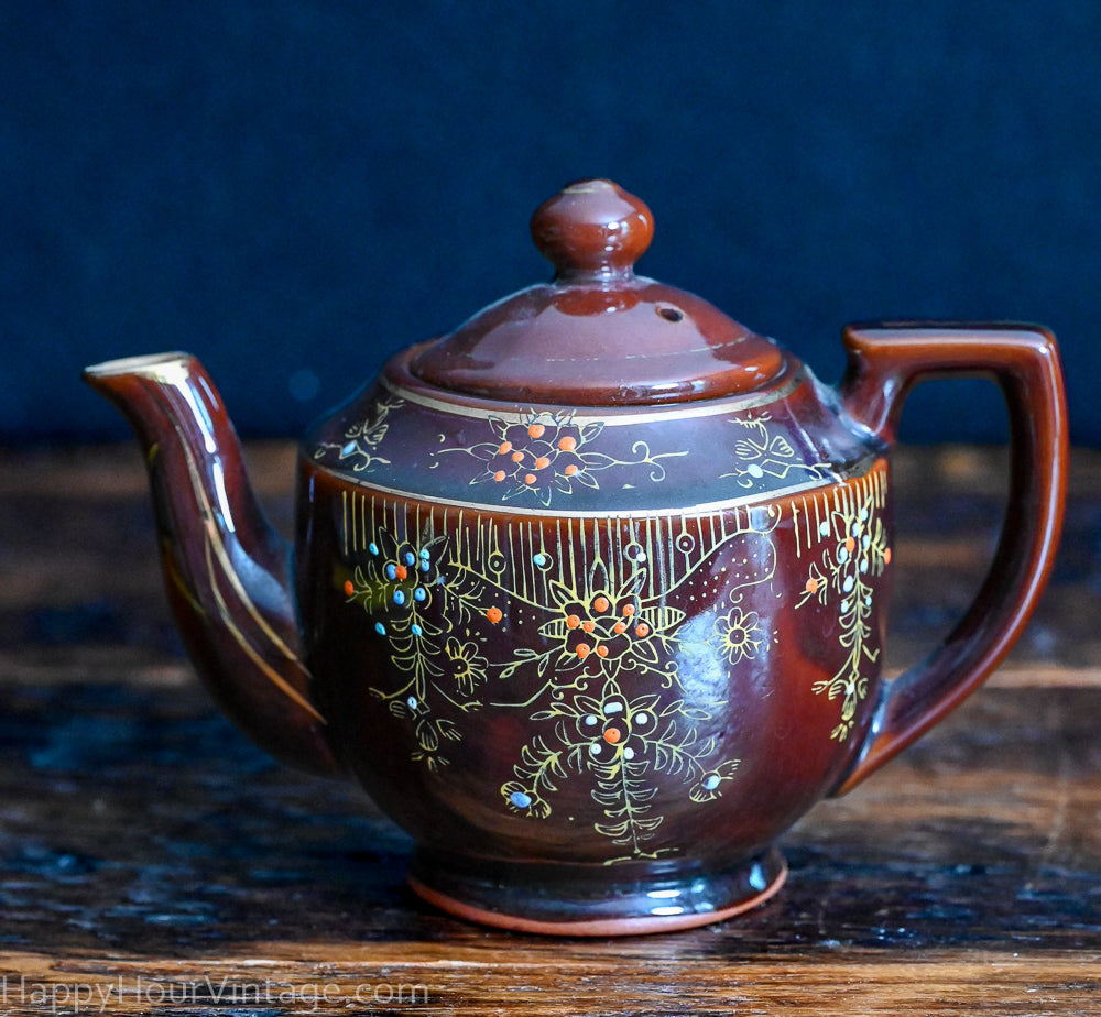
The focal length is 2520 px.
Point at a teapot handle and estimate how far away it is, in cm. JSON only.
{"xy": [1025, 510], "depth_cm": 56.6}
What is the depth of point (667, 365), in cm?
53.3
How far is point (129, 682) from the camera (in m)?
0.71
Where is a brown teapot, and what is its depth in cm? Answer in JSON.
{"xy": [587, 583], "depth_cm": 51.4}
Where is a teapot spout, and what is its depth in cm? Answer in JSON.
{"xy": [219, 555], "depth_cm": 56.5}
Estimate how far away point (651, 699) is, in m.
0.52
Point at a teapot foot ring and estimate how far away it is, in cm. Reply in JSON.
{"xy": [595, 896], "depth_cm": 55.5}
